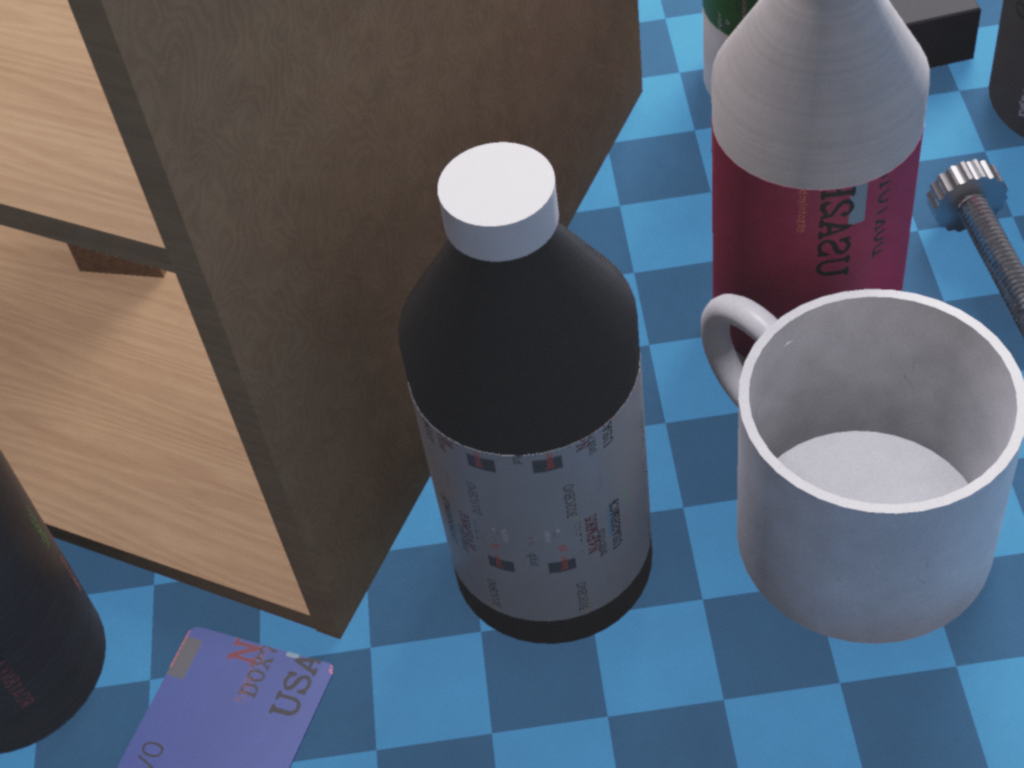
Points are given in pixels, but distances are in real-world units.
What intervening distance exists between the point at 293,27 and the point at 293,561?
177mm

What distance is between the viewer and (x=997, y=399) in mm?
498

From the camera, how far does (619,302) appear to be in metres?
0.441

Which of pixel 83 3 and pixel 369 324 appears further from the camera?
pixel 369 324

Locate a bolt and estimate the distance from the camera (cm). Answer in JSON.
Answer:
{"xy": [976, 213], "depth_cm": 59.9}

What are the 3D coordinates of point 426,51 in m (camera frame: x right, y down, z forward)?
(-0.026, -0.099, 0.479)

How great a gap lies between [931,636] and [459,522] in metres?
0.158

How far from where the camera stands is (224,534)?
556mm

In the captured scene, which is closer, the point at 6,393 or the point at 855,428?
the point at 855,428

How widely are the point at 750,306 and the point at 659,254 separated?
0.114m

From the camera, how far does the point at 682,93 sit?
68.5cm

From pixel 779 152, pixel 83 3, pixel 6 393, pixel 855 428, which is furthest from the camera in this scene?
pixel 6 393

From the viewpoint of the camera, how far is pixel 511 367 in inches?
16.73

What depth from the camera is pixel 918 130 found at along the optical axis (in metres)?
0.497

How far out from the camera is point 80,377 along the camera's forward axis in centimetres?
60.7

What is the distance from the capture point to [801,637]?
51.9cm

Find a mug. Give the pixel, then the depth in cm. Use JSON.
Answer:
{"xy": [868, 438], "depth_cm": 55.9}

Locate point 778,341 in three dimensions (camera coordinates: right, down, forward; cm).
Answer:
(8.4, -1.3, 50.6)

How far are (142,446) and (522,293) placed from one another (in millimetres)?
220
